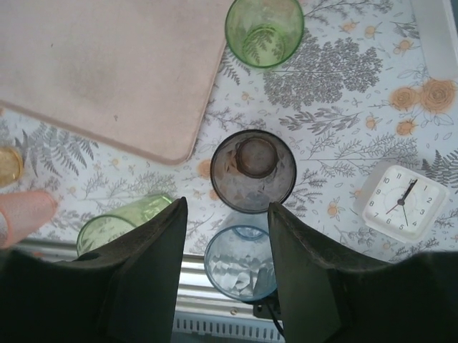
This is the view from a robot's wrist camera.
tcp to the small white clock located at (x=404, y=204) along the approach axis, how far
Approximately 0.118 meters

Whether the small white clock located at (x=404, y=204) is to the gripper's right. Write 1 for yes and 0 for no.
1

